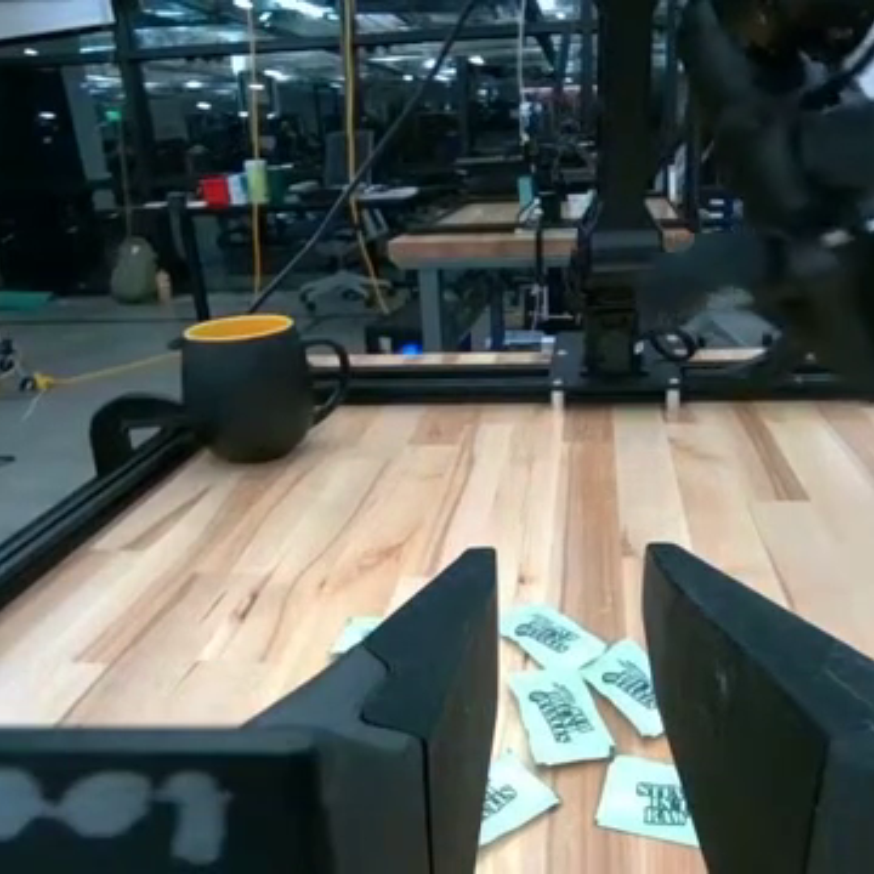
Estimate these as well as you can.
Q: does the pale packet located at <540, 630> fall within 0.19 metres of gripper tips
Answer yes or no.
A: No.
